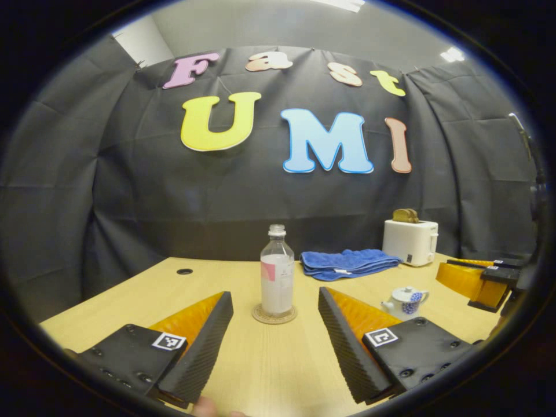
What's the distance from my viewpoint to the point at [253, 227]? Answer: 66.8 cm
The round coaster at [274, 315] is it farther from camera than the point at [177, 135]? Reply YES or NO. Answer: NO
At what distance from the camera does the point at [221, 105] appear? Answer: 64.8 cm
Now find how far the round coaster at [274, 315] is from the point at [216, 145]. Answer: 65.4 cm
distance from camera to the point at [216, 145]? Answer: 64.1 cm
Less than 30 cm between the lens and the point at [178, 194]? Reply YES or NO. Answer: NO
